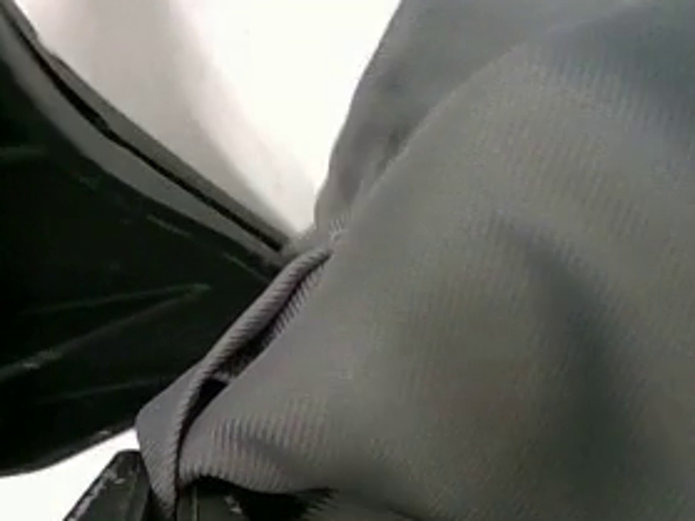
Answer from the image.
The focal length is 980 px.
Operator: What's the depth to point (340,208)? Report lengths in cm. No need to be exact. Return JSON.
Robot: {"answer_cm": 20}
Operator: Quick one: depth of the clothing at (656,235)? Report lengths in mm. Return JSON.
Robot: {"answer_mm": 143}
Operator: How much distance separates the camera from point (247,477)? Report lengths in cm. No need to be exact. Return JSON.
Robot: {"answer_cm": 13}
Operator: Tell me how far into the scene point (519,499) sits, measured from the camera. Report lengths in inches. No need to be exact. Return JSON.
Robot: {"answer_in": 6}
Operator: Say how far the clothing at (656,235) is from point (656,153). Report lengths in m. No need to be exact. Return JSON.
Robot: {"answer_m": 0.01}
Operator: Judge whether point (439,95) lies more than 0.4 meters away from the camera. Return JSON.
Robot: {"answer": false}
